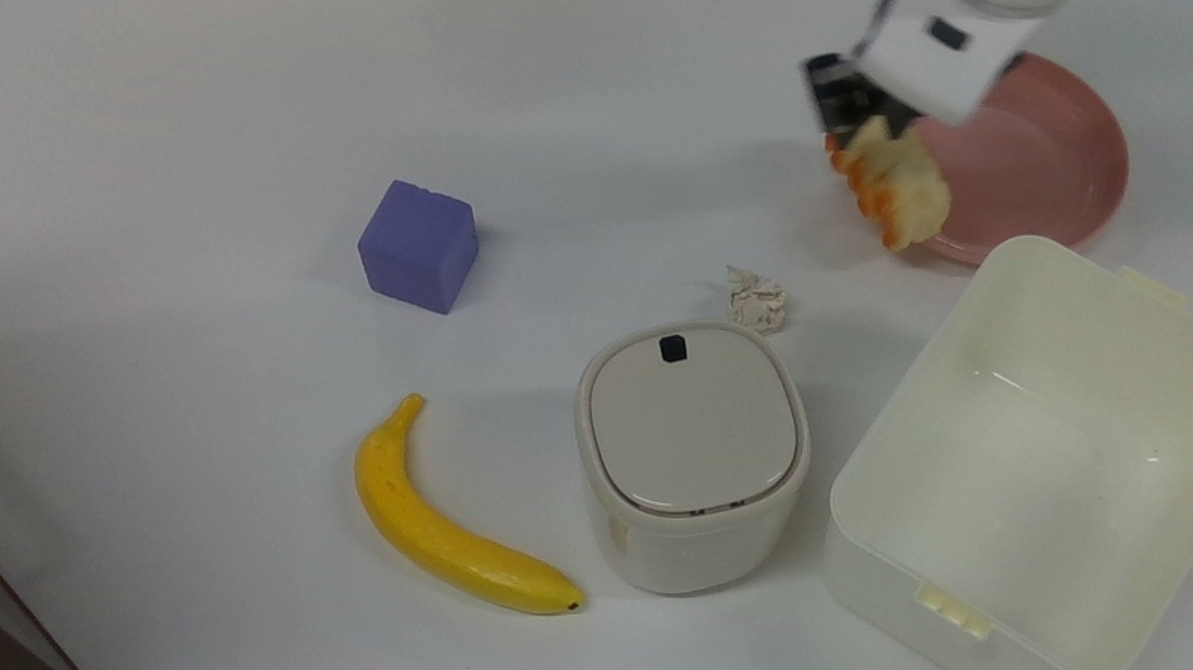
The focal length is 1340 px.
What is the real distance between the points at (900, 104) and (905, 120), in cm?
1.1
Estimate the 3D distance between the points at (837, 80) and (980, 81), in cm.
13.3
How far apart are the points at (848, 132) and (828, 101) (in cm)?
6.7
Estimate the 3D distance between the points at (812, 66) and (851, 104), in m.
0.059
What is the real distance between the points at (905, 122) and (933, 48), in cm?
20.2
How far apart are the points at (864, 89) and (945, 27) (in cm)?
15.1
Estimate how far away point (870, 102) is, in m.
0.815
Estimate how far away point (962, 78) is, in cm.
67.2
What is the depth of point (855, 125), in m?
0.843
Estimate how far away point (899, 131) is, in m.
0.880
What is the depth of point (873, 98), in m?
0.821
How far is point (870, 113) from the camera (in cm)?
81.8
